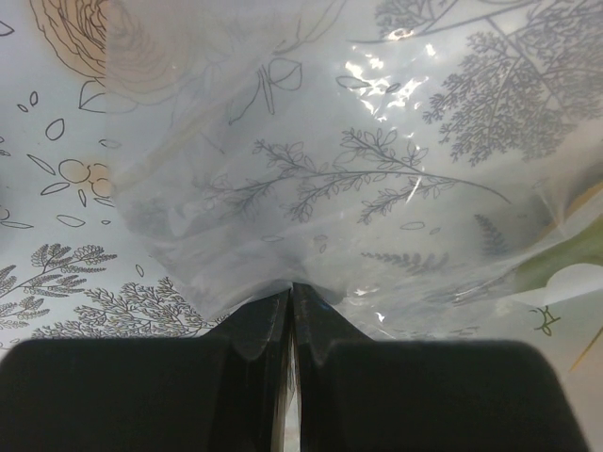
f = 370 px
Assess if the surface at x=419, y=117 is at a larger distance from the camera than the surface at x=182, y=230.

no

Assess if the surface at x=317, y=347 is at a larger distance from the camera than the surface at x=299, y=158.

no

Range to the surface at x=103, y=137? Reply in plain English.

In this image, the depth of the surface at x=103, y=137 is roughly 4.2in.

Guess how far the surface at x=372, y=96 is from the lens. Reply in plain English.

Looking through the camera, the surface at x=372, y=96 is about 4.0in away.

